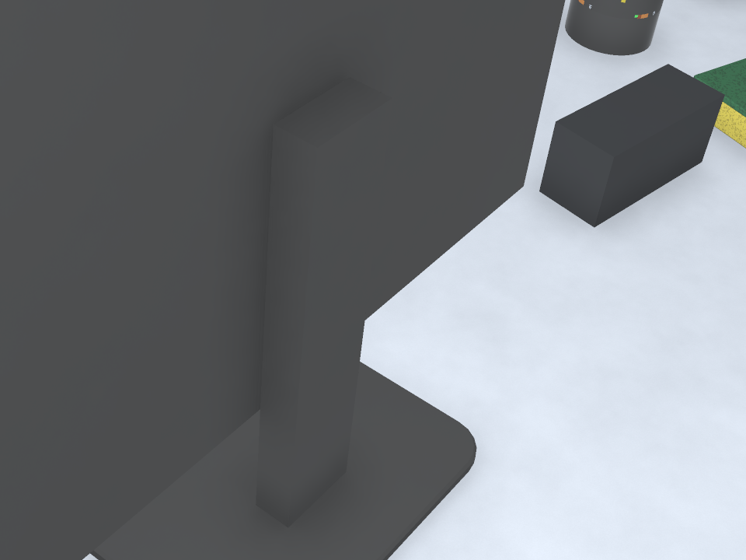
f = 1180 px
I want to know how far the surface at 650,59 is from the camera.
Roughly 115.3 centimetres from the viewpoint.
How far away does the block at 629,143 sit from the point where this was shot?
The block at 629,143 sits about 91.4 centimetres away.
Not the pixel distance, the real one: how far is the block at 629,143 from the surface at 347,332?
They're about 38.3 centimetres apart.
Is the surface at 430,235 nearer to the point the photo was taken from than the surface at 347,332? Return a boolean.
false
